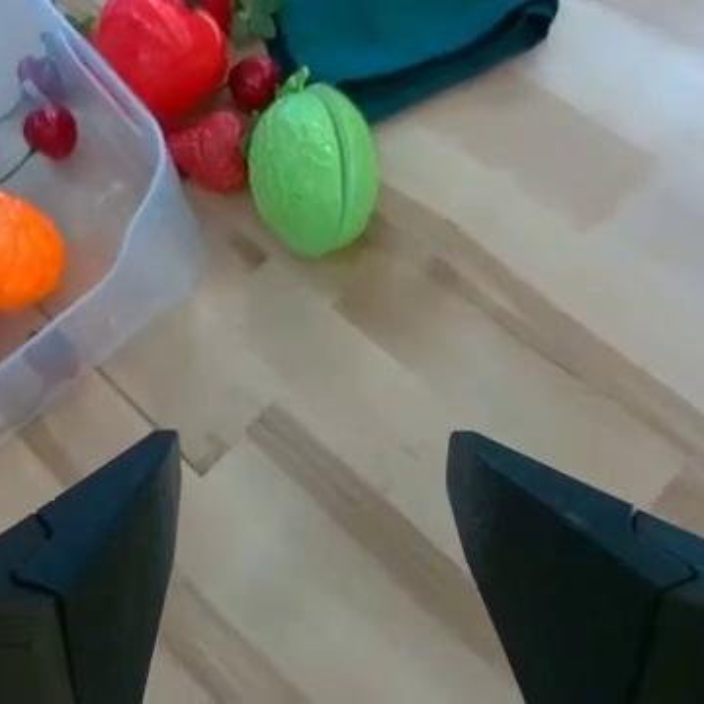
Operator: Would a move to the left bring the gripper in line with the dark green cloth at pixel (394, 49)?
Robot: Nope
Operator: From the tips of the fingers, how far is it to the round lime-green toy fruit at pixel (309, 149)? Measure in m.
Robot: That's about 0.157m.
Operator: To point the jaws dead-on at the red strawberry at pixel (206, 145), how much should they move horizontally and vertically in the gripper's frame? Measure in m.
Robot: Go 0.039m left and 0.043m up.
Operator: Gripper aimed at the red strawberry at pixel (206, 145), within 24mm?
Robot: Nope
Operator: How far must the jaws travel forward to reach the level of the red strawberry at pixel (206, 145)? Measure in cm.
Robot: Around 18.3cm forward.
